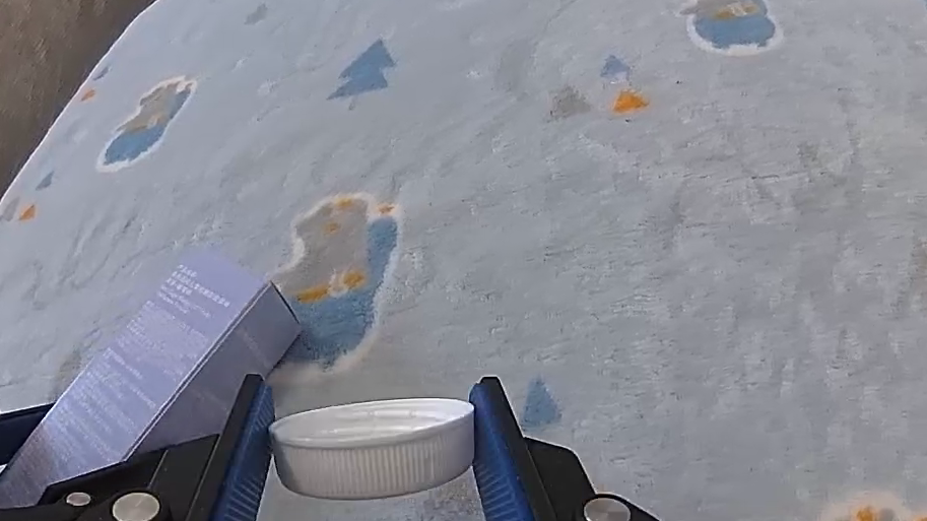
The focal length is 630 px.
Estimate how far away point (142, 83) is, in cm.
42.0
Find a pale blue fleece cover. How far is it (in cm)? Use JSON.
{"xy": [779, 222], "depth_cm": 18.9}
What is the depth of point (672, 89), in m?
0.249
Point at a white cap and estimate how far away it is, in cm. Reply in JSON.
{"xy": [384, 447], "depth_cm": 9.8}
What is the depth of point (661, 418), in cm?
16.2
